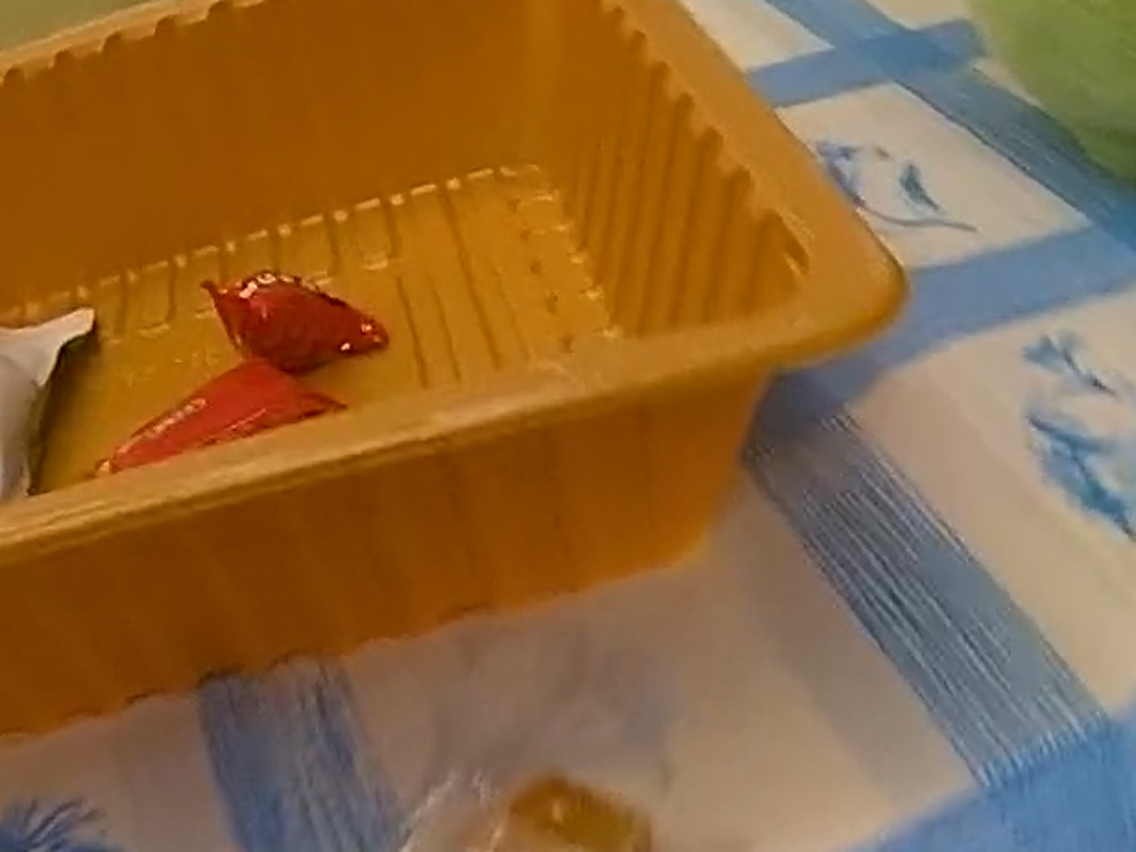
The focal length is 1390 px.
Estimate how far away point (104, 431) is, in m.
0.308
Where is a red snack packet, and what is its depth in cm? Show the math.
Position in the image: (294, 324)
Opposite edges: (205, 283), (354, 354)
Size in pixels = sqrt((354 - 205)^2 + (354 - 283)^2) = 165 px
Actual size: about 3.7 cm
Depth = focal length * actual size / size in pixels = 1390 * 3.7 / 165 = 31.2 cm
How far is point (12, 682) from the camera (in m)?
0.227
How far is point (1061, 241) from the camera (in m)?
0.299
